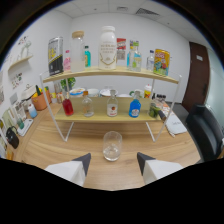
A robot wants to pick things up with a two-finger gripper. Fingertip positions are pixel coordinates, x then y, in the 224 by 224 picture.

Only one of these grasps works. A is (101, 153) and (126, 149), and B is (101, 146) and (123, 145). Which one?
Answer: B

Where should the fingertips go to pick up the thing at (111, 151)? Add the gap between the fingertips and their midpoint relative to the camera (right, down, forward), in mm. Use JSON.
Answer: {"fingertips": [[100, 143], [124, 144]], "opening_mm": 83, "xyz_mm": [2, 109, 288]}

